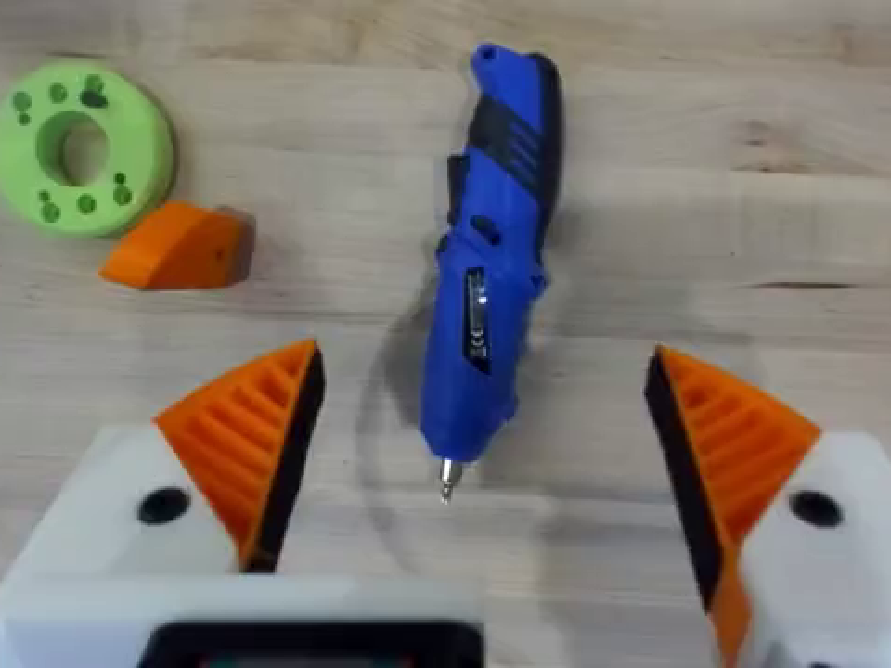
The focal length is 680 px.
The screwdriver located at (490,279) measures 53 millimetres across.
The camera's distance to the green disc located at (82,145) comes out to 364 millimetres.
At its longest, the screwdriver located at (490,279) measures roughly 214 millimetres.
